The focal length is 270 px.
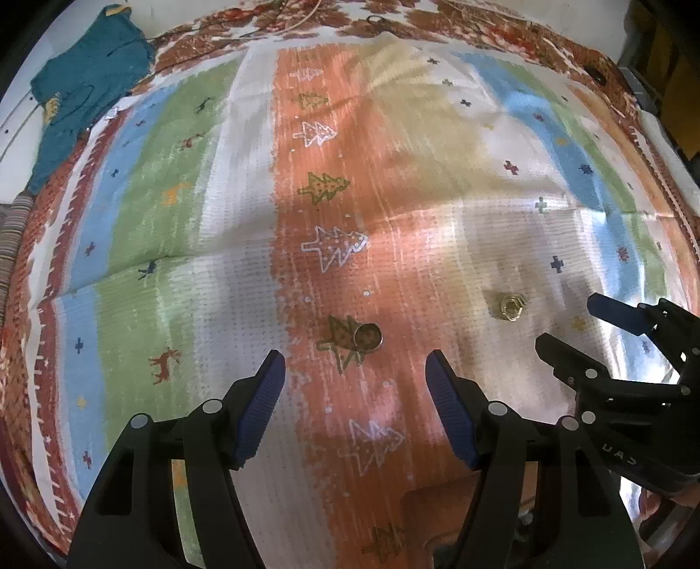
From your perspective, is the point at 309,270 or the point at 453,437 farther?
the point at 309,270

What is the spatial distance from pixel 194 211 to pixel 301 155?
107 millimetres

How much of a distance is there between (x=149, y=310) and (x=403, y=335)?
7.48 inches

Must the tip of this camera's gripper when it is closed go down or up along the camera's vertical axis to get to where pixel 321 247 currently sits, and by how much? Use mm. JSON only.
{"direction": "up", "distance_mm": 62}

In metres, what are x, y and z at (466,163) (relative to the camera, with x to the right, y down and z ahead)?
(0.105, -0.118, 0.218)

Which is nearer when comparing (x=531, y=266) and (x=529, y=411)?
(x=529, y=411)

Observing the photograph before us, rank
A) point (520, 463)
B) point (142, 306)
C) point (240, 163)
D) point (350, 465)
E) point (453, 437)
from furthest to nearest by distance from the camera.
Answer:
point (240, 163), point (142, 306), point (350, 465), point (453, 437), point (520, 463)

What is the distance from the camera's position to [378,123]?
23.5 centimetres

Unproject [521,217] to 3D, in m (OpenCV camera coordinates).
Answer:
(0.145, -0.062, 0.196)

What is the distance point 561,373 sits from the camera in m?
0.106

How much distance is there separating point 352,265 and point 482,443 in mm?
137

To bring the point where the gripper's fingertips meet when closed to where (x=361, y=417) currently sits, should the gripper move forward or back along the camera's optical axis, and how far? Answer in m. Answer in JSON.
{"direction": "forward", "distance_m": 0.022}

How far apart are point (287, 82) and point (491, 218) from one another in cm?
29.1

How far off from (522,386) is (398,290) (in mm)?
119

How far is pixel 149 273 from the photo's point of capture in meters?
0.162

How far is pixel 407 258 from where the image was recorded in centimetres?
18.6

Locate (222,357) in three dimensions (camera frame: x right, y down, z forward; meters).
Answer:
(-0.087, 0.045, 0.158)

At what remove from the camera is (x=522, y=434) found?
0.061m

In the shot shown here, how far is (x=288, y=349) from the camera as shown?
6.45 inches

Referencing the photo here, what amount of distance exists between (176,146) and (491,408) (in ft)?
1.161

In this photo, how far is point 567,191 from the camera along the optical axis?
0.213 metres

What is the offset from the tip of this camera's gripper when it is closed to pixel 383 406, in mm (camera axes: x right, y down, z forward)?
(19, 39, 26)

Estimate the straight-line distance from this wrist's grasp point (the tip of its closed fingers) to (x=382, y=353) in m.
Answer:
0.042

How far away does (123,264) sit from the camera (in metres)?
0.177

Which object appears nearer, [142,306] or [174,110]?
[142,306]

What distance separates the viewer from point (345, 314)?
17.5 cm

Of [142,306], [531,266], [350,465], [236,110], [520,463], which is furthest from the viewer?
[236,110]
